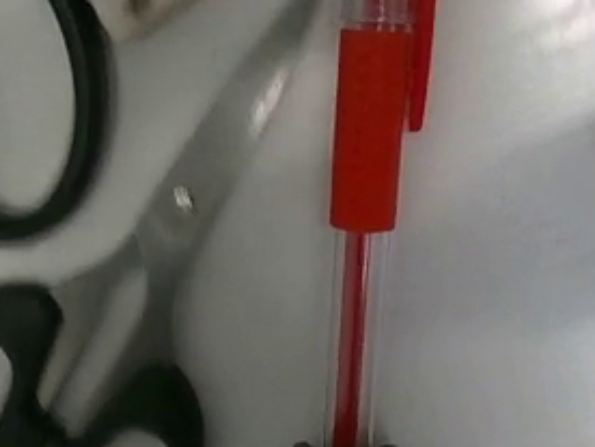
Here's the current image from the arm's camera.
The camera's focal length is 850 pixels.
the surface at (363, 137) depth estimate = 0.117 meters
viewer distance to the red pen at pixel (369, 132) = 0.117 meters
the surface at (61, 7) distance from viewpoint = 0.129 meters
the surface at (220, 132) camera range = 0.137 meters
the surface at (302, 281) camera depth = 0.141 meters
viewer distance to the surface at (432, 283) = 0.139 meters
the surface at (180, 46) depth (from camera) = 0.135 meters
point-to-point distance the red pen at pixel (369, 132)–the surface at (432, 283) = 0.033 meters
